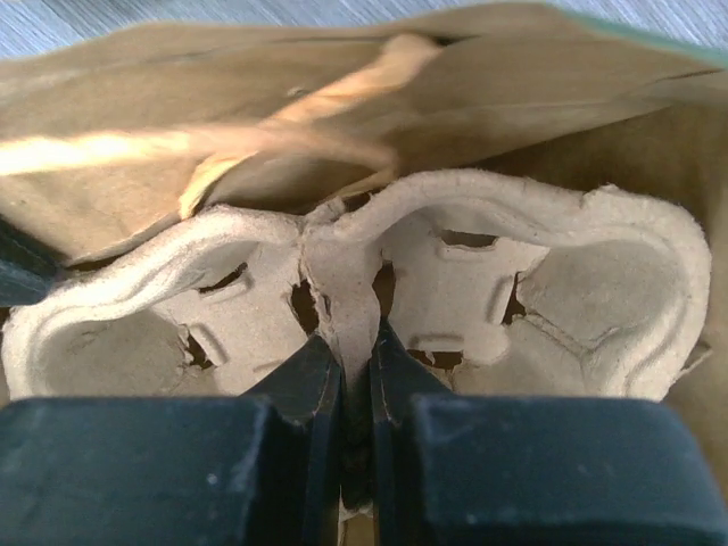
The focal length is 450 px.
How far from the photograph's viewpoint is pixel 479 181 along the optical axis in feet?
0.309

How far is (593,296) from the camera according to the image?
0.125 meters

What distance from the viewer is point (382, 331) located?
12.0 cm

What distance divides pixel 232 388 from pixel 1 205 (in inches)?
3.80

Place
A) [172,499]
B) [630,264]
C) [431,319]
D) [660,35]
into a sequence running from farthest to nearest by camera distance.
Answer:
[660,35] > [431,319] > [630,264] > [172,499]

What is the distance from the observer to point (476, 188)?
94 mm

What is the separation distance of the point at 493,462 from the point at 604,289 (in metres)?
0.107

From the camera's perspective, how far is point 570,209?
0.331 ft

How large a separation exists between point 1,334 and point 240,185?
0.076 m

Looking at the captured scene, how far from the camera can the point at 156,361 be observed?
0.147m

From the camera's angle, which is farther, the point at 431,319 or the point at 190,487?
the point at 431,319

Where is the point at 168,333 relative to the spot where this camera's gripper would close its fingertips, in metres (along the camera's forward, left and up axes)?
(0.000, 0.064, -0.003)

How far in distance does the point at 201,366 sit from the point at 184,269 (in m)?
0.062

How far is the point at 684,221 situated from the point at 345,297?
8.2cm

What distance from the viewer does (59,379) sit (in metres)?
0.124

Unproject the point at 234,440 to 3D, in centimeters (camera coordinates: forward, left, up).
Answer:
(3.6, 1.1, -1.4)

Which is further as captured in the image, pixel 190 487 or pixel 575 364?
pixel 575 364

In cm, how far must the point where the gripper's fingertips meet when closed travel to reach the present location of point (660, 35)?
28.8

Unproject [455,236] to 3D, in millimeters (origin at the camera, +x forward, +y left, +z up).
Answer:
(134, -27, 11)

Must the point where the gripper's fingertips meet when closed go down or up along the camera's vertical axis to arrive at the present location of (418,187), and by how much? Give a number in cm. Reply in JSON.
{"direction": "up", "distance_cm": 3.5}

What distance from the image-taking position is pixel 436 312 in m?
0.142

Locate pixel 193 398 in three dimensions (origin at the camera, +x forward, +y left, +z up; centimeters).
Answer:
(3.4, 1.3, -1.0)

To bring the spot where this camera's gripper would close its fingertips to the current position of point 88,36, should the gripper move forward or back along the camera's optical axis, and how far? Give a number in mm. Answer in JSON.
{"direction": "forward", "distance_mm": 138}

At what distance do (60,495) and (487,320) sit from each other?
0.426 ft

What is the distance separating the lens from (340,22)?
282mm

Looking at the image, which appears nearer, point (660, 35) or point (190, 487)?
point (190, 487)

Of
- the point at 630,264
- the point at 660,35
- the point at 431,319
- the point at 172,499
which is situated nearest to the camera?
the point at 172,499
